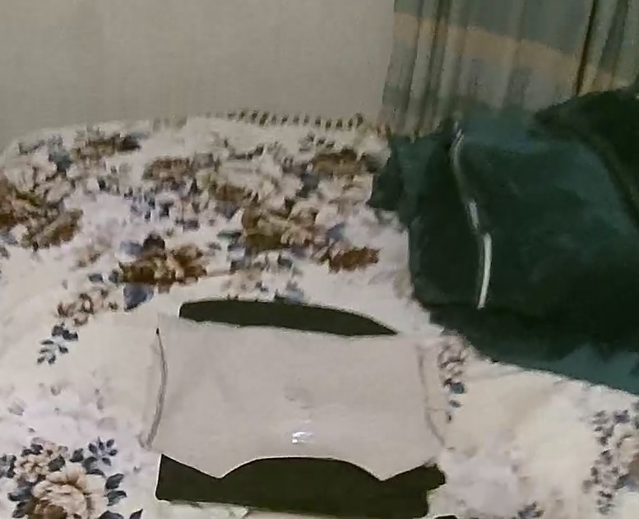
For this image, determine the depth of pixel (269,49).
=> 146.9 cm
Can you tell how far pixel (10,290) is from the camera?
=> 76.1 cm
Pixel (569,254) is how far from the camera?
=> 76.7 cm
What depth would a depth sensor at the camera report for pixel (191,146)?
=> 119.5 cm
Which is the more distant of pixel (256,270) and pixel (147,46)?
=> pixel (147,46)
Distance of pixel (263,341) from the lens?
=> 55.7 cm
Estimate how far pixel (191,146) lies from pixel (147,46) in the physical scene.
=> 52.4 cm
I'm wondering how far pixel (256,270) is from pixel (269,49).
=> 90.7 cm
